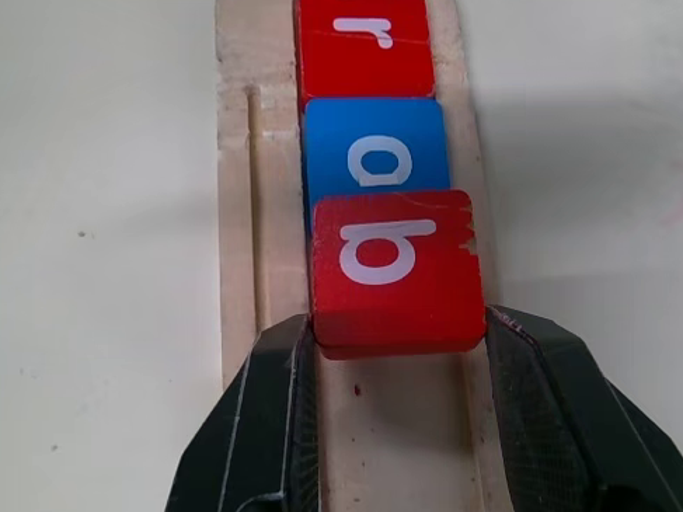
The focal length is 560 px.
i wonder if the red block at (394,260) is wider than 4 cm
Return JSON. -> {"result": false}
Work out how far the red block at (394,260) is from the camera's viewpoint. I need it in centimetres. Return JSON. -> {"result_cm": 10.0}
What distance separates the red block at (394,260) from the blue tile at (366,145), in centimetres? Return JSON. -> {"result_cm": 4.1}
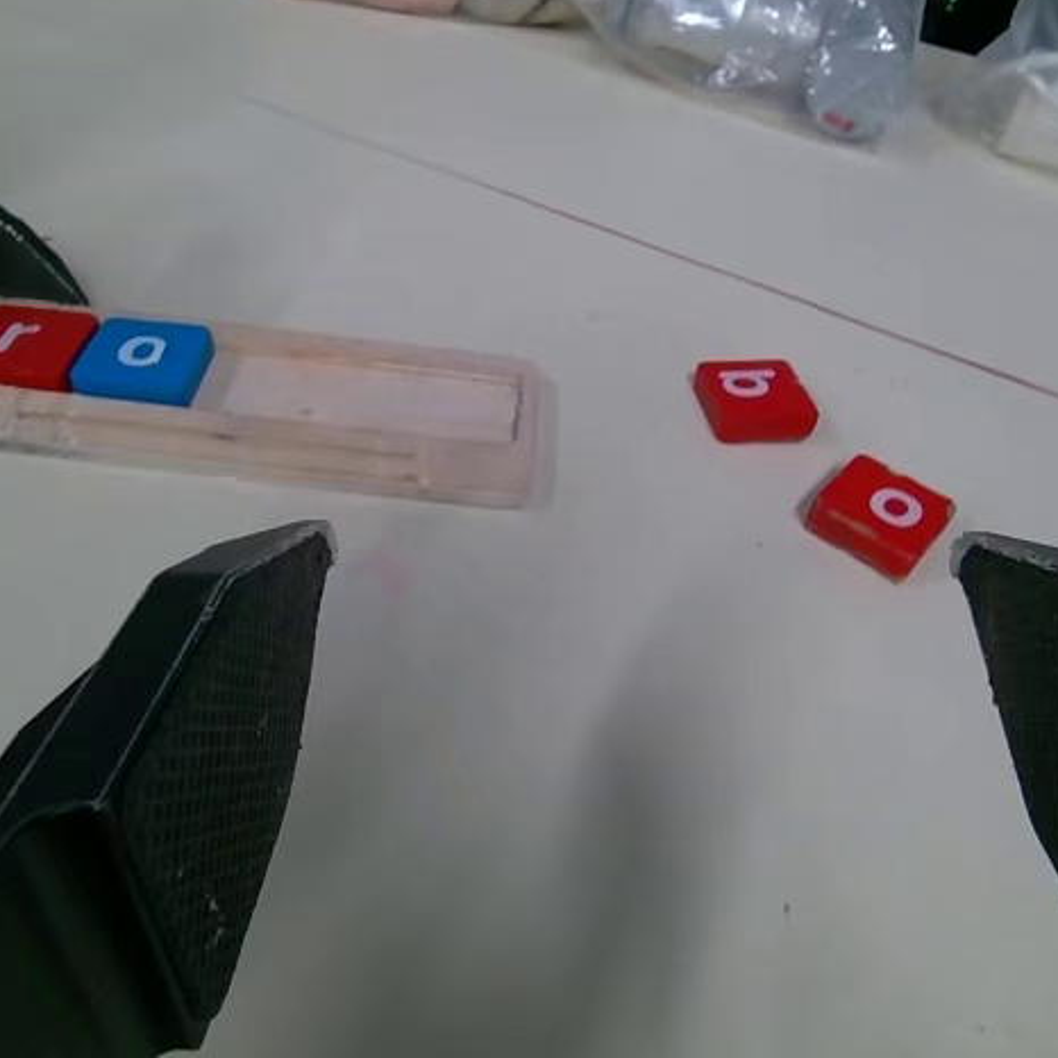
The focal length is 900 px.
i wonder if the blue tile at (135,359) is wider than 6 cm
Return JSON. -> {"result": false}
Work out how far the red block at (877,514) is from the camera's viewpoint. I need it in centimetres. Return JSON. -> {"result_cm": 24.2}
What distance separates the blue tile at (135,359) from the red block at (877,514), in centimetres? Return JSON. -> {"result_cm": 20.9}
